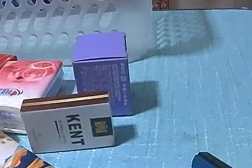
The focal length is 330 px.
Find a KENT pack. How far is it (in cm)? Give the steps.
Location: (67, 126)
Opposite edges: (25, 128), (111, 118)
Size in the image = sqrt((111 - 25)^2 + (128 - 118)^2) = 87 px
Actual size ≈ 5.5 cm
Distance from the camera = focal length * actual size / size in the image = 330 * 5.5 / 87 = 20.9 cm
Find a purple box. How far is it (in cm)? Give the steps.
Location: (102, 72)
Opposite edges: (74, 77), (129, 72)
Size in the image = sqrt((129 - 74)^2 + (77 - 72)^2) = 55 px
Actual size ≈ 3.7 cm
Distance from the camera = focal length * actual size / size in the image = 330 * 3.7 / 55 = 22.2 cm
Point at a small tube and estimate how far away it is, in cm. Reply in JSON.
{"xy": [16, 160], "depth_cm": 19.6}
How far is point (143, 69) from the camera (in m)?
0.302
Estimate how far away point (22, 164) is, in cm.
19.2
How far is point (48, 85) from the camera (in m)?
0.247
